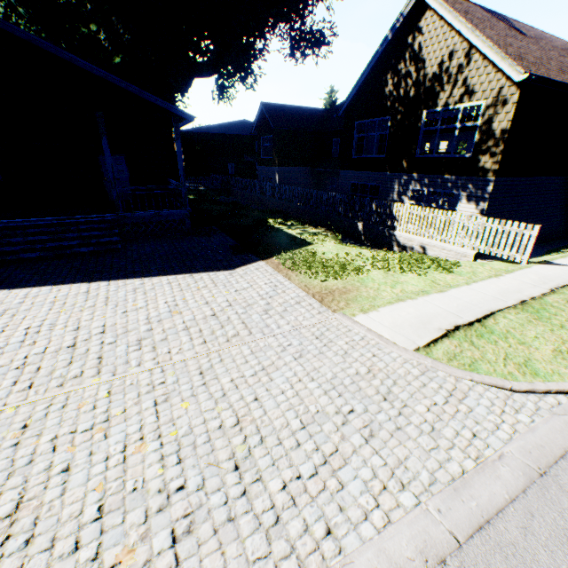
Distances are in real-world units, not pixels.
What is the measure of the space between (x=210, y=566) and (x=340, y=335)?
373cm

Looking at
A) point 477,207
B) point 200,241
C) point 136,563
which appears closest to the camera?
point 136,563

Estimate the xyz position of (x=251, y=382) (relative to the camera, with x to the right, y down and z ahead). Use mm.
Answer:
(-475, 1438, 4164)

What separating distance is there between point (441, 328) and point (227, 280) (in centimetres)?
525

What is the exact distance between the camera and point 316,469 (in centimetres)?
300

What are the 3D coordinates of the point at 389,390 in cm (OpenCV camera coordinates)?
(149, 152, 402)

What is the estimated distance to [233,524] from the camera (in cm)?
253

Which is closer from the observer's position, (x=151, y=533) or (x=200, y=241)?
(x=151, y=533)

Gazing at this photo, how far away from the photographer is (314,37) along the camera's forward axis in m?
27.3

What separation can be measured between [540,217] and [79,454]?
2012 centimetres

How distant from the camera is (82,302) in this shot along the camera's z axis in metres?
6.52

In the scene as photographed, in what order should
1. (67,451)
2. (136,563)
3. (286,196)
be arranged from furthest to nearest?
1. (286,196)
2. (67,451)
3. (136,563)

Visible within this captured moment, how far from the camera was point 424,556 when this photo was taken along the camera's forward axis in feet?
7.70

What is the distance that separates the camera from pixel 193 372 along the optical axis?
14.4ft

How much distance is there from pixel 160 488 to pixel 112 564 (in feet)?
1.91

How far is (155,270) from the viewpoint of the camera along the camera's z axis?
27.8 ft

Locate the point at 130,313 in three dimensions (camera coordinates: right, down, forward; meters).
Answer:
(-3.28, 0.63, 6.06)

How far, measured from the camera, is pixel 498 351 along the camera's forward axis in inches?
189

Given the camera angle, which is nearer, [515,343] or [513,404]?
[513,404]

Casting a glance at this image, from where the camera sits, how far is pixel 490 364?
14.8ft

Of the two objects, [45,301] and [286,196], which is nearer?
[45,301]

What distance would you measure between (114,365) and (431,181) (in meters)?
15.3

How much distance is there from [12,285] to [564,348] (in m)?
12.2
